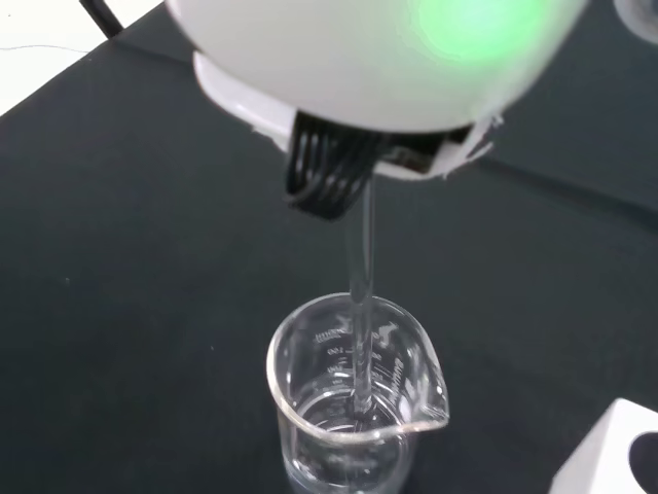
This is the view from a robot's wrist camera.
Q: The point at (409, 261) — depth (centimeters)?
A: Roughly 40.0cm.
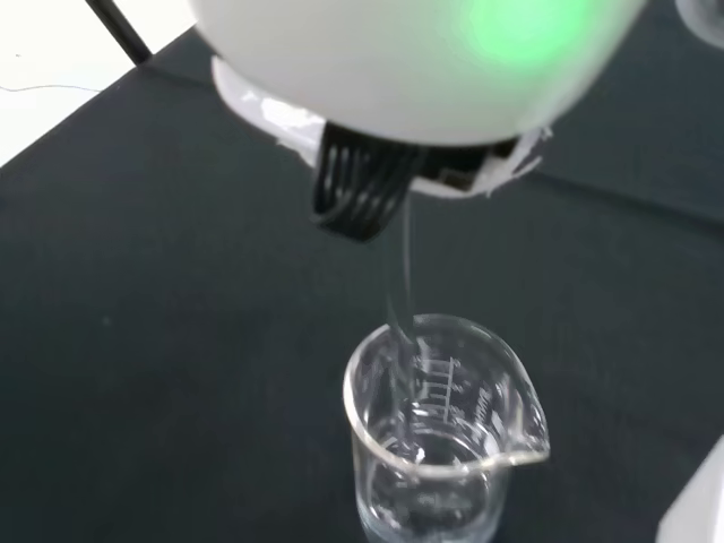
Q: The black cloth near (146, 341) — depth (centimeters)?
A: Roughly 38.2cm.
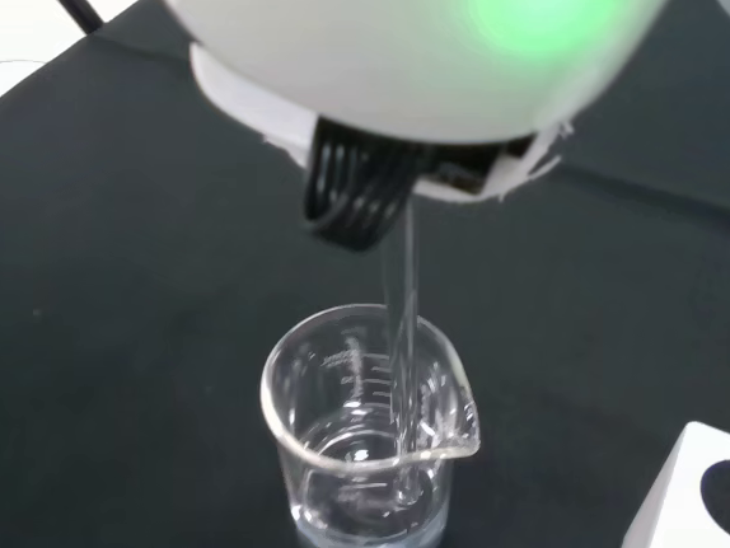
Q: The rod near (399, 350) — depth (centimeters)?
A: Roughly 28.2cm.
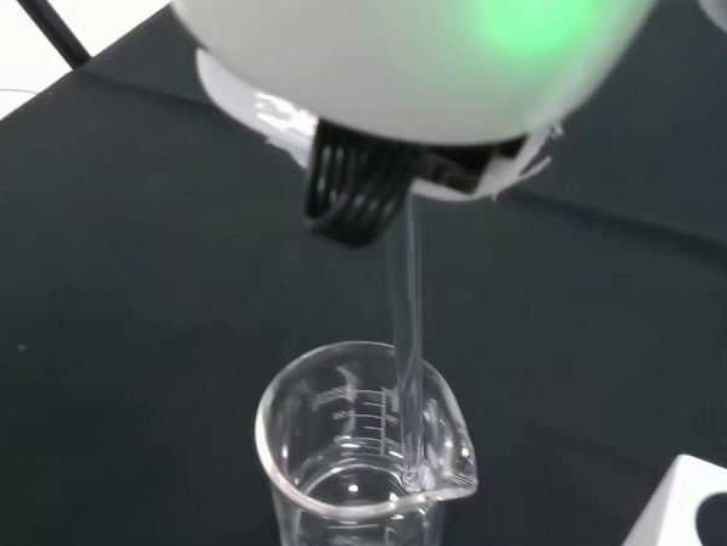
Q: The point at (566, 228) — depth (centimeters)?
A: Roughly 44.2cm.
